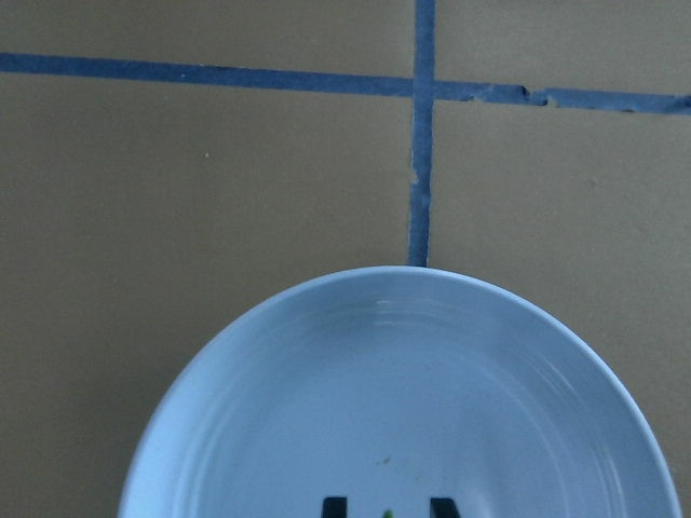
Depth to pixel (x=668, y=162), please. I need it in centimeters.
23.0 centimeters
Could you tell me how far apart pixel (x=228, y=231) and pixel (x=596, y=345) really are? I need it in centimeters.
16.7 centimeters
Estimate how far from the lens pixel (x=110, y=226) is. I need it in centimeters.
22.1 centimeters
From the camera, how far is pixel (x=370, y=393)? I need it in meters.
0.206 meters
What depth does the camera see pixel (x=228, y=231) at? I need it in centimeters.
22.1 centimeters
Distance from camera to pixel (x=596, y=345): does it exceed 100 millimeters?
yes
